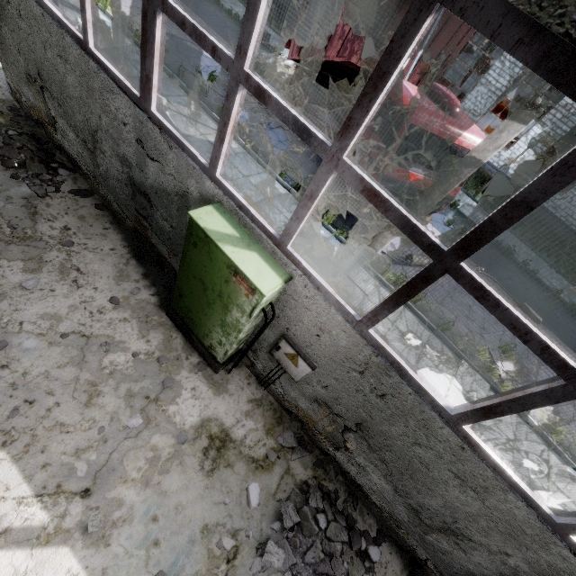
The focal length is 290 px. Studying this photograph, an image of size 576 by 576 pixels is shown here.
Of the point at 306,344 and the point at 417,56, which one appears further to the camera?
the point at 417,56

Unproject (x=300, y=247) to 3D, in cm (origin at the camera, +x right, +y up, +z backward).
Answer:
(33, 112, -786)

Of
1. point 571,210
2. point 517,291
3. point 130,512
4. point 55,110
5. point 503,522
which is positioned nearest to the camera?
point 503,522

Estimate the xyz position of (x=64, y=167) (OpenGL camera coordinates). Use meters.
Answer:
(-4.66, 2.50, -6.00)

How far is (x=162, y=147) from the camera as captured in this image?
390 cm

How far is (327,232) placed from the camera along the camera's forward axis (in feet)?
28.7

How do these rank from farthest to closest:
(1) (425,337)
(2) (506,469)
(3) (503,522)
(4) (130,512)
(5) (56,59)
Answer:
1. (1) (425,337)
2. (5) (56,59)
3. (4) (130,512)
4. (3) (503,522)
5. (2) (506,469)

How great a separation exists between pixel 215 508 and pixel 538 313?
44.9 ft

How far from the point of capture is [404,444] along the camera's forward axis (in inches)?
139

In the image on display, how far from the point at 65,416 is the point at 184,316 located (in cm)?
199

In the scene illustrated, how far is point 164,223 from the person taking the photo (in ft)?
15.7

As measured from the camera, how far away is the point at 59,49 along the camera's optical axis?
440 centimetres

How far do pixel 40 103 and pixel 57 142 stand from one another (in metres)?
0.69

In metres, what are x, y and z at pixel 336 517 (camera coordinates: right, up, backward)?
(0.72, -3.42, -4.29)

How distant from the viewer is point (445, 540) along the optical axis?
12.7 ft

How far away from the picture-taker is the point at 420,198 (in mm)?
7363

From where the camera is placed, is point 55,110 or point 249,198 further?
point 249,198

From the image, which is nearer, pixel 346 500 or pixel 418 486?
pixel 418 486

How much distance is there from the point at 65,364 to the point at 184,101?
917cm

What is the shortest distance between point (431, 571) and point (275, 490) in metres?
2.71

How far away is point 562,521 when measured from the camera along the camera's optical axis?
272 centimetres

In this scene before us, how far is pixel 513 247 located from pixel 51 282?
18452mm

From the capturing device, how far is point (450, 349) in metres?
8.05
